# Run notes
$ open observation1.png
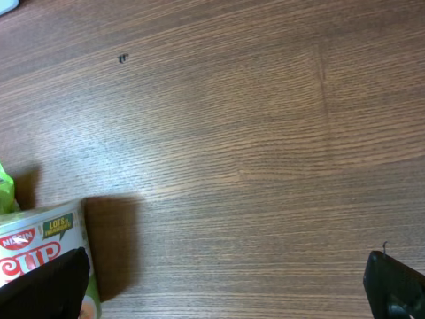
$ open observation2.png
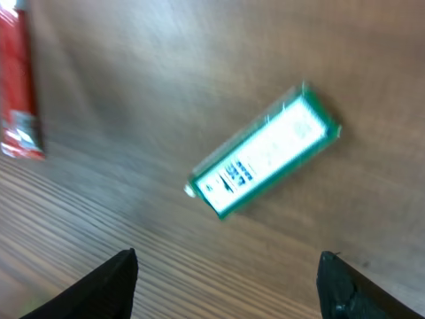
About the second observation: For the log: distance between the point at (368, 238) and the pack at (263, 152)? 3.6 inches
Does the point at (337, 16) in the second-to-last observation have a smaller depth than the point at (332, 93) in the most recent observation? no
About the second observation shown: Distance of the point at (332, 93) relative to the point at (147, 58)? 5.0 inches
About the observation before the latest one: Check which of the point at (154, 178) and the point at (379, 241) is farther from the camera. the point at (154, 178)
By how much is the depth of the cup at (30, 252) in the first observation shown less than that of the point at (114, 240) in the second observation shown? 1.8 inches
